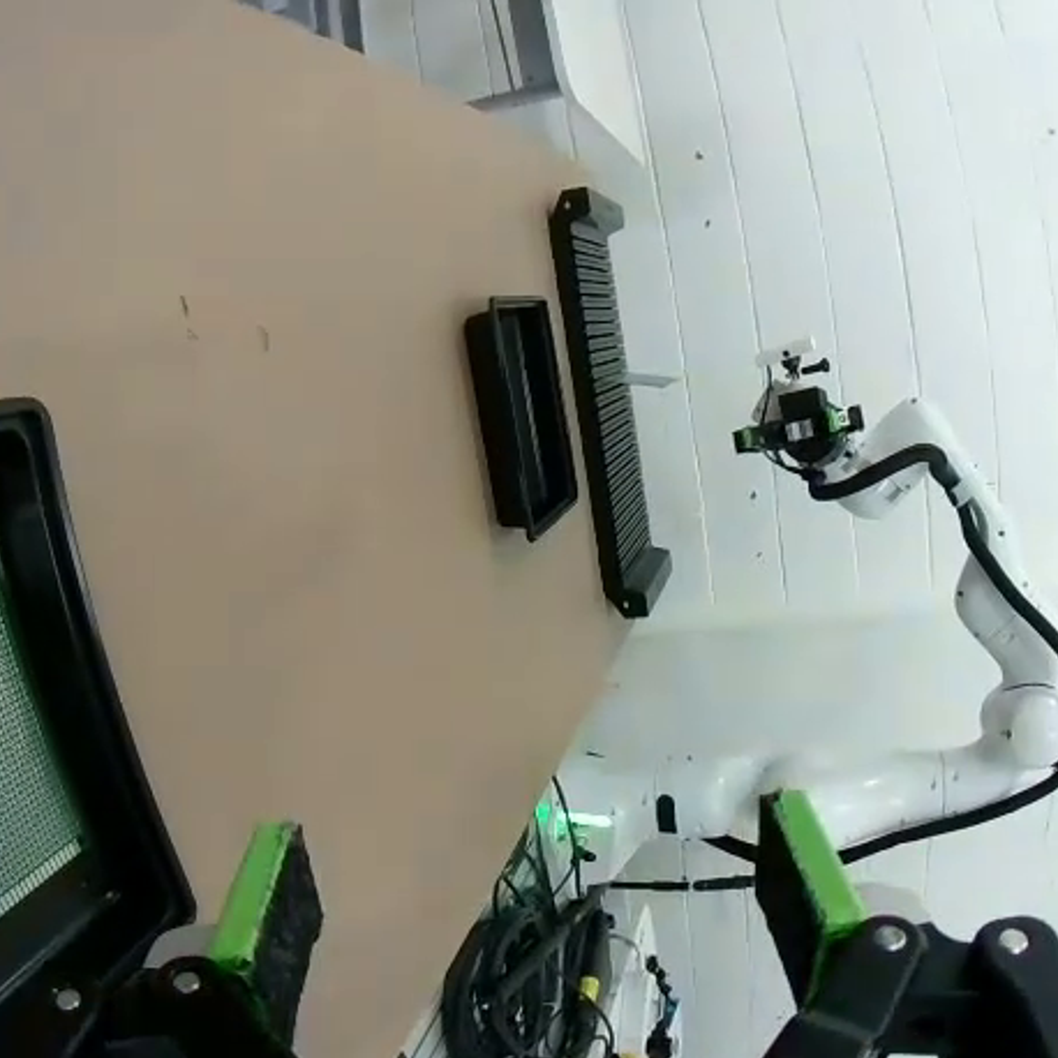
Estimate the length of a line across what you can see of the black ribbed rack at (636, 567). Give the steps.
Actual size ≈ 48.4 cm
Opposite edges: (581, 188), (641, 618)
Apparent size = √((641 − 581)² + (618 − 188)²) = 434 px
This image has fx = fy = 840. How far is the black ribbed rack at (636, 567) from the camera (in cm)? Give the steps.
Distance from the camera = focal length × actual size ÷ apparent size = 840 × 48.4 ÷ 434 = 93.7 cm
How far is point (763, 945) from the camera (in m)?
2.401
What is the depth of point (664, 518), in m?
2.156
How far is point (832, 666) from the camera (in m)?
2.062
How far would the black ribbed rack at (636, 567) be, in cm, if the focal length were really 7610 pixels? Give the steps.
Distance from the camera = focal length × actual size ÷ apparent size = 7610 × 48.4 ÷ 434 = 848.7 cm
